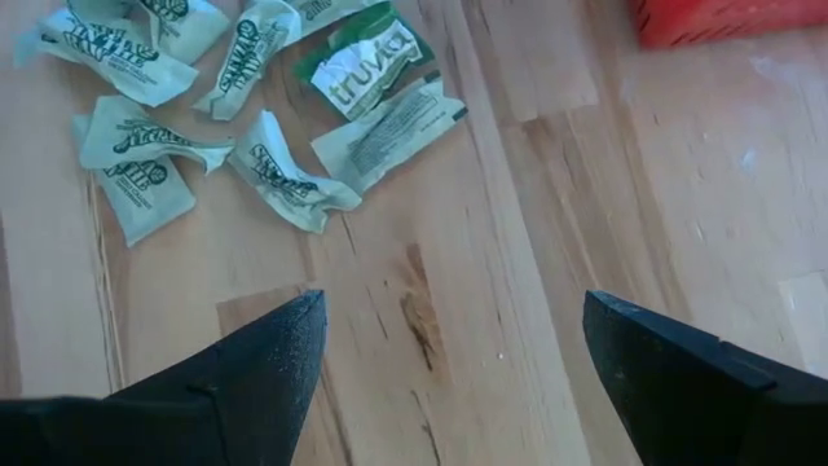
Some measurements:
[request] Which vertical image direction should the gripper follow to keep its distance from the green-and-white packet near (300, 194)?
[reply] down
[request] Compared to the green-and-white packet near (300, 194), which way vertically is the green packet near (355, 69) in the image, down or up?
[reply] up
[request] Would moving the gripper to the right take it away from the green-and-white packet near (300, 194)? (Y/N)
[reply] Y
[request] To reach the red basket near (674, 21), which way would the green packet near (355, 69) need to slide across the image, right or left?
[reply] right
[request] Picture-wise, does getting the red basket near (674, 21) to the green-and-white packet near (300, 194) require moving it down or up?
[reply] down
